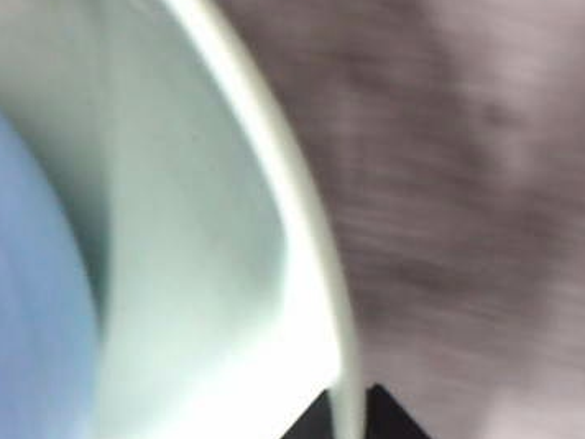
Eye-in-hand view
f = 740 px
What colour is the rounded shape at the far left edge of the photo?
It is blue.
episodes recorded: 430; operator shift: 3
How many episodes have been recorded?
430 episodes have been recorded.
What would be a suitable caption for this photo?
A blurry close-up of a pale, round-rimmed dish on a brownish-grey surface.
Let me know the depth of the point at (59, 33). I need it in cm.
15.8 cm
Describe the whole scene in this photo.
A blurry close-up shows the curved rim of a pale, round dish or bowl with something blue at the left edge. Beside it is a brownish-grey, streaky surface. Dark tips, probably from the gripper, poke in at the bottom, and part of the dish is brightly lit.
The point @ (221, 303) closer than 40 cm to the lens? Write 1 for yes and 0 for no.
1
